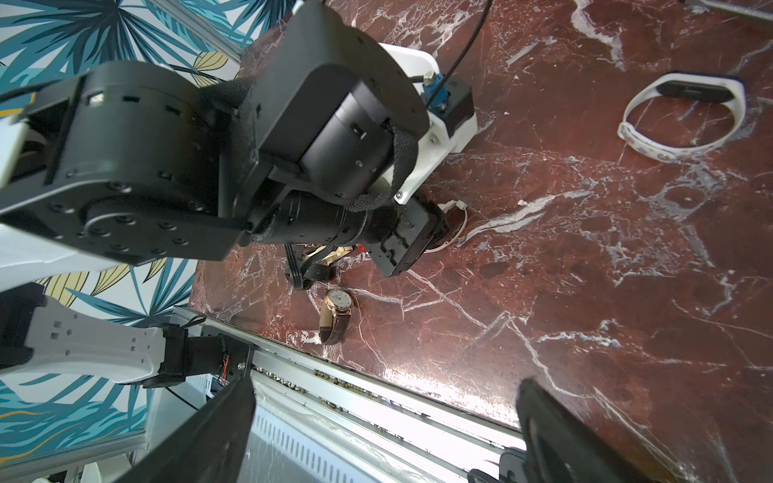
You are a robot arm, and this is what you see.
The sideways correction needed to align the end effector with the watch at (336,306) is 5.8 cm left.
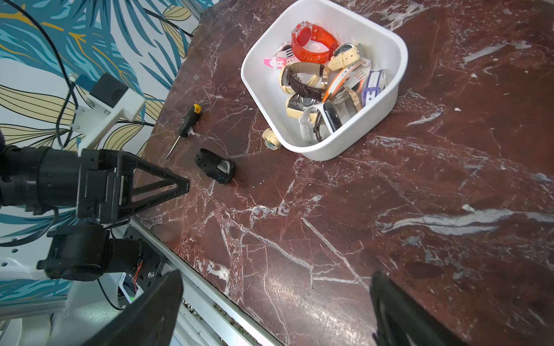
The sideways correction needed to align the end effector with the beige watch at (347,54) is 8.9 cm right.
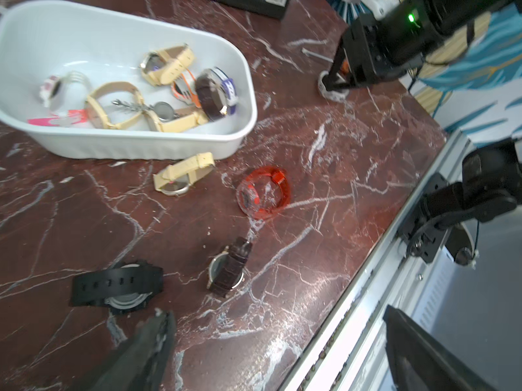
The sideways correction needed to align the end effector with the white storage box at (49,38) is 26.1 cm left.
